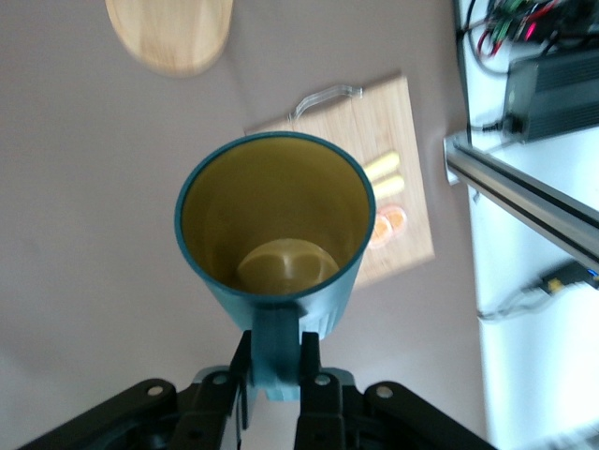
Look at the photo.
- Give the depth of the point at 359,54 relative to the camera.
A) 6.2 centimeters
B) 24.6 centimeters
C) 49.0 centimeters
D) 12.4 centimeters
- C
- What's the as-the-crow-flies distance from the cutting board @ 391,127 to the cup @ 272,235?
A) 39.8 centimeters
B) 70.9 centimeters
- A
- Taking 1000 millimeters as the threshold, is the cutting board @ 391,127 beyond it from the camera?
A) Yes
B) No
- B
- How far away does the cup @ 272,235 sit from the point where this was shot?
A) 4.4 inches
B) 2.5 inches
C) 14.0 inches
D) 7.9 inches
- D
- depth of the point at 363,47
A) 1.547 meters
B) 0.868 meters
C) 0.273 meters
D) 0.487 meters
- D
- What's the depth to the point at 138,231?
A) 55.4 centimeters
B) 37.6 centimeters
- A
